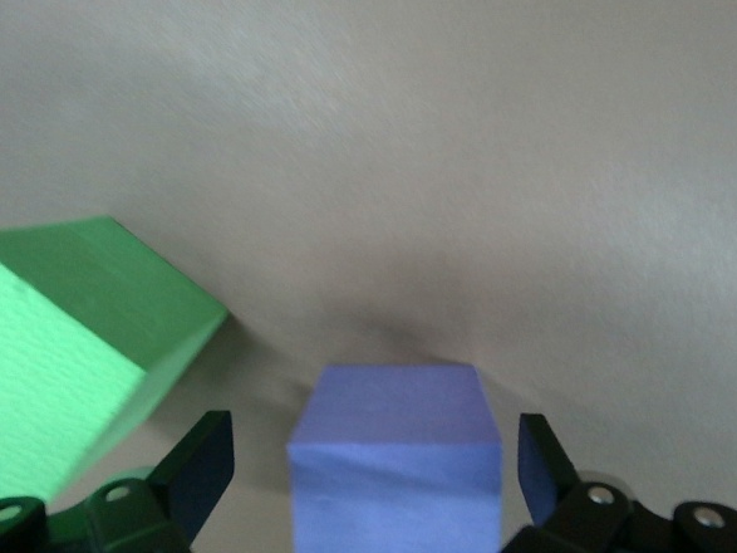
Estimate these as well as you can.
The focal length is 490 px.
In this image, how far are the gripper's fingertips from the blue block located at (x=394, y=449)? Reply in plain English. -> The fingertips are 3.4 cm from the blue block located at (x=394, y=449).
